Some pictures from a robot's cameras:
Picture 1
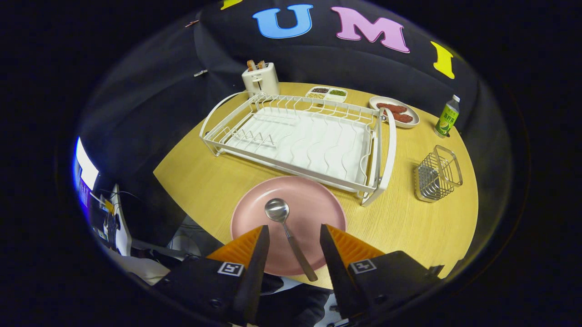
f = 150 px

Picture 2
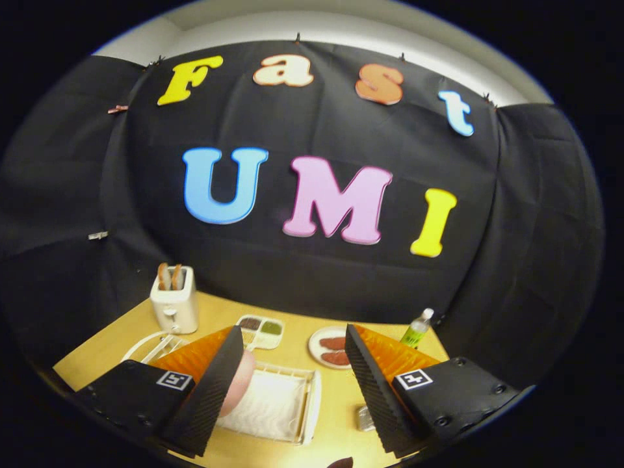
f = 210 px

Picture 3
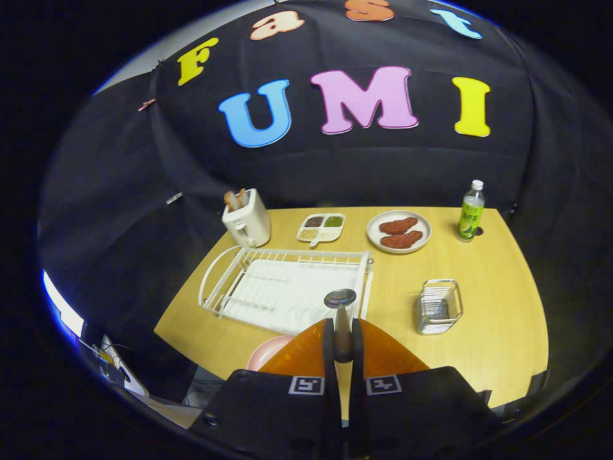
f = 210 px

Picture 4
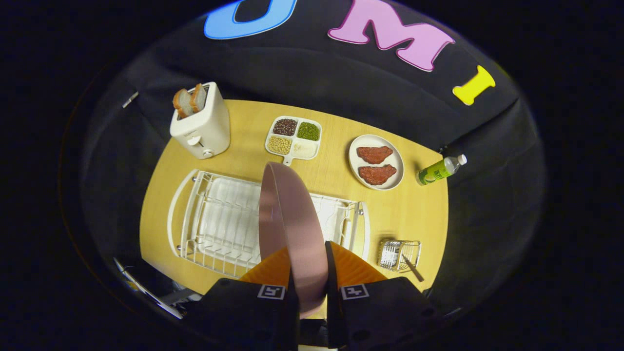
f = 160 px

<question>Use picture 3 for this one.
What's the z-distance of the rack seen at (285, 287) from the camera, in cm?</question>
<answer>53.1cm.</answer>
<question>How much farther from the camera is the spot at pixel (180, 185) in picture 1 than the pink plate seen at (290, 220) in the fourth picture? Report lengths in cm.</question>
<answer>23.3cm.</answer>
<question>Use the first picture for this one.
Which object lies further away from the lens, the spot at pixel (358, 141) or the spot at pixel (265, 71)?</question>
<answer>The spot at pixel (265, 71).</answer>
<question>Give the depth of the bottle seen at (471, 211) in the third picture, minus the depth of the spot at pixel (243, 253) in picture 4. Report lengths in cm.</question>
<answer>10.7cm.</answer>
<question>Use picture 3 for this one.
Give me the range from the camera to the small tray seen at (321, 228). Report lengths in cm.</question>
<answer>72.2cm.</answer>
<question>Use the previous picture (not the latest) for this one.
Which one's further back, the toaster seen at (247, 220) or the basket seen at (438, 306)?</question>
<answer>The toaster.</answer>
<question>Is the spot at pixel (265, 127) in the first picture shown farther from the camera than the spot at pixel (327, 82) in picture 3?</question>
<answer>No.</answer>
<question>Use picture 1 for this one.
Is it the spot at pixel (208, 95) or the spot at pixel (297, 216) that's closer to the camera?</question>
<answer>The spot at pixel (297, 216).</answer>
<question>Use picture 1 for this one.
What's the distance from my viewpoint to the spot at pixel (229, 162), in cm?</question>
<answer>35.2cm.</answer>
